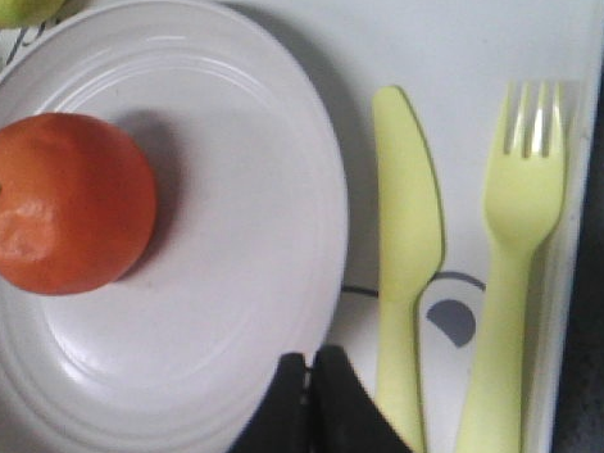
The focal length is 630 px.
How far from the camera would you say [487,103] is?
0.221 metres

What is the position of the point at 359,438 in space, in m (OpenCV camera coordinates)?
(0.008, 0.028, 0.082)

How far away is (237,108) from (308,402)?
0.187 m

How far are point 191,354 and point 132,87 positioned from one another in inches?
4.82

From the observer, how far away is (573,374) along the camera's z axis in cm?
20.1

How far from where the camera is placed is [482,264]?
21.2cm

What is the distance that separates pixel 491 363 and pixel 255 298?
3.58 inches

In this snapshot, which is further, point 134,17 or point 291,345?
point 134,17

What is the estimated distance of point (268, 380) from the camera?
0.776 ft

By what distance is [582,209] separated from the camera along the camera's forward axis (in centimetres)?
20.8

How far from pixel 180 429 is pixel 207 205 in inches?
3.48

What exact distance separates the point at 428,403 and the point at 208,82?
15.7 cm

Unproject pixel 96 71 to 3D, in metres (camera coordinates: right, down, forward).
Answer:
(-0.094, -0.071, 0.293)

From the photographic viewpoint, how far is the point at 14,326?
0.284 metres

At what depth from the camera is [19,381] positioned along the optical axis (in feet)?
0.892

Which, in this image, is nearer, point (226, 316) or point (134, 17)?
point (226, 316)

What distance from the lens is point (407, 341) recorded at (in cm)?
21.6

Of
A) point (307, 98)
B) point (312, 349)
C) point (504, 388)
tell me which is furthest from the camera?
point (307, 98)

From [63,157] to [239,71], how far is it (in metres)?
0.083

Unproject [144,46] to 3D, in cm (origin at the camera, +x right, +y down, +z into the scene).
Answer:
(-7.1, -8.1, 28.7)

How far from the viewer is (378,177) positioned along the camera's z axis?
0.759ft

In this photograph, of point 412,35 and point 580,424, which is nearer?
point 580,424

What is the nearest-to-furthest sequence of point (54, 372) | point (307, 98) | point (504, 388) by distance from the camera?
point (504, 388), point (307, 98), point (54, 372)
